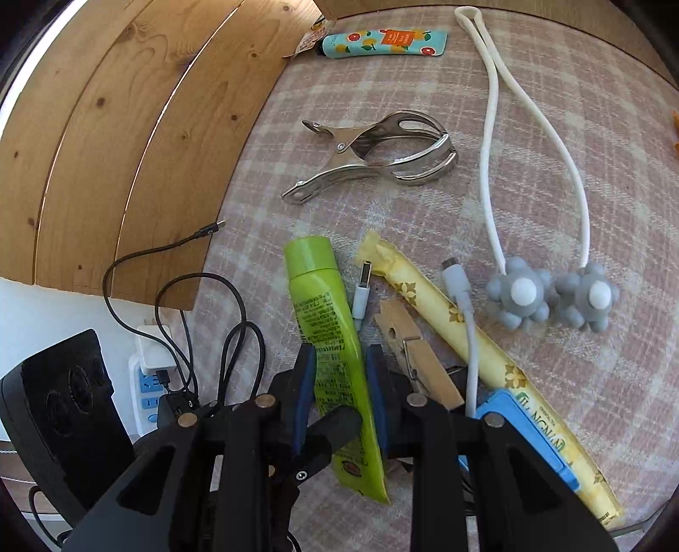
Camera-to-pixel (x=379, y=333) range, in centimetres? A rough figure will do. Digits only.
13
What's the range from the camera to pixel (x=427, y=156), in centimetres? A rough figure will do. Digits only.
10
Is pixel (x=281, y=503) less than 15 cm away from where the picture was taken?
Yes
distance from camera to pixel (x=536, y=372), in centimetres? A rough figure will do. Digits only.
9
